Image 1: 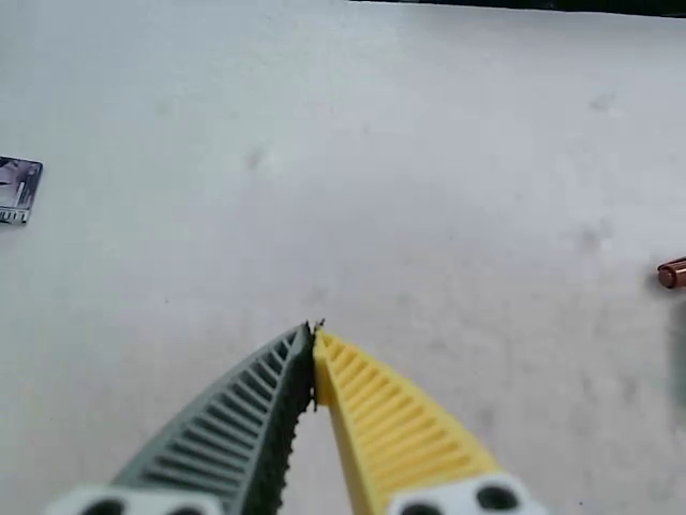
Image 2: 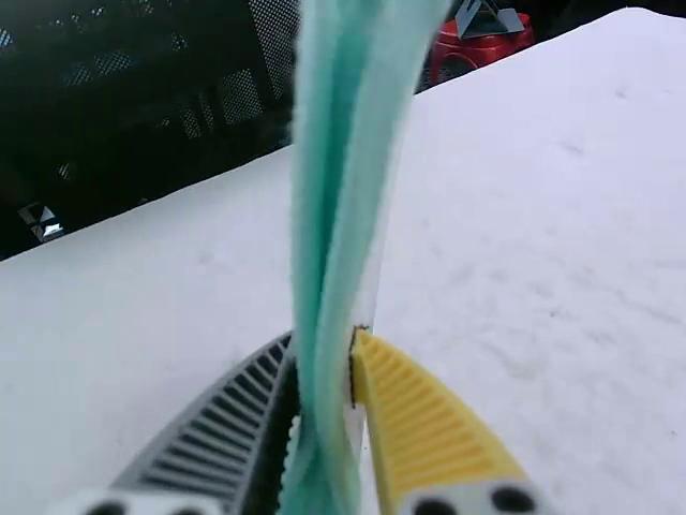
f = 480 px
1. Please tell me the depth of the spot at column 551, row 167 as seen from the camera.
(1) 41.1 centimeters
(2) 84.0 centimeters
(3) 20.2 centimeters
1
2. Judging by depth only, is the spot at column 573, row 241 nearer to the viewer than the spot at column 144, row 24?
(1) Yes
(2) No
1
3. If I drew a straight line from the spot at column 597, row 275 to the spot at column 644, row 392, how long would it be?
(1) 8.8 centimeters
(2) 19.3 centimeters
1
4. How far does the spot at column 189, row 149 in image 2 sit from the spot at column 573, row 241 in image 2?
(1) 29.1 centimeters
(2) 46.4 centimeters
2
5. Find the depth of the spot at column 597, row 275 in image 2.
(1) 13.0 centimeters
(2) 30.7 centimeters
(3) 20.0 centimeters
2
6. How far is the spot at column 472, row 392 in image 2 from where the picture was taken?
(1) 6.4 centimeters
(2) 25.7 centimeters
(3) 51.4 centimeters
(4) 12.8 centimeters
2
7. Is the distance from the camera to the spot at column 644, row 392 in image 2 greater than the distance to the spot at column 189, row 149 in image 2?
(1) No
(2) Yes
1
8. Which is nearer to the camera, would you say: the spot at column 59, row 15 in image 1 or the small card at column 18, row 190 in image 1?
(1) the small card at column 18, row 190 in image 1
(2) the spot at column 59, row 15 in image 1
1
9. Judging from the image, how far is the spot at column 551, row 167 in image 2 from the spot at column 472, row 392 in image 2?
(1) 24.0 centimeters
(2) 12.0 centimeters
1
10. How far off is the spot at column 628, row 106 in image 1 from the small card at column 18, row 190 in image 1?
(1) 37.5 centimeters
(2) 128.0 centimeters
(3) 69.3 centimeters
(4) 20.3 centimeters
1
